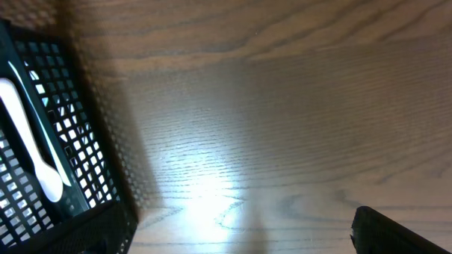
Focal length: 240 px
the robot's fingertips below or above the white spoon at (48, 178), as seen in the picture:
below
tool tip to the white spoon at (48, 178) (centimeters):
32
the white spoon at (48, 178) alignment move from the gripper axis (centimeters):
left 24; down 11
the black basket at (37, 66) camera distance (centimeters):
22
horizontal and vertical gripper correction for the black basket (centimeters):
left 18; up 4
